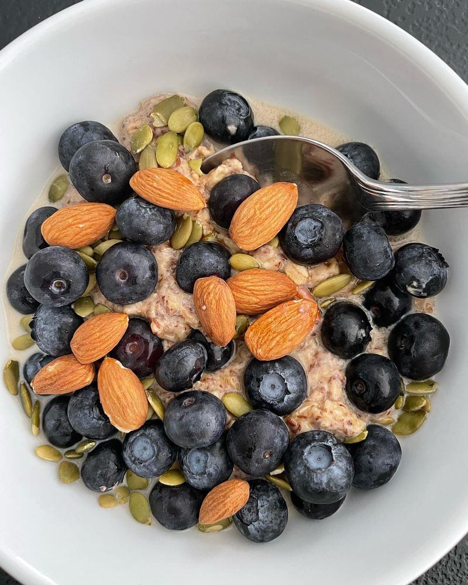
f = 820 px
The almond at pixel (121, 395) — how long is it? (Unit: millimeters)

Measured along its longest side, the almond at pixel (121, 395) is about 22 mm.

Ignore everything else; how wide is the almond at pixel (121, 395)? (Unit: millimeters)

Side to side, the width of the almond at pixel (121, 395) is about 13 mm.

need width of the blueberry at pixel (319, 467)
(Unit: millimeters)

The span of the blueberry at pixel (319, 467) from edge to edge is 21 mm.

Camera-to-blueberry at pixel (319, 467) range? (Unit: millimeters)

The picture puts the blueberry at pixel (319, 467) at a depth of 228 mm.

Please report the distance between the lens and the almond at pixel (121, 395). (Unit: millimeters)

The range from the camera to the almond at pixel (121, 395) is 233 mm.

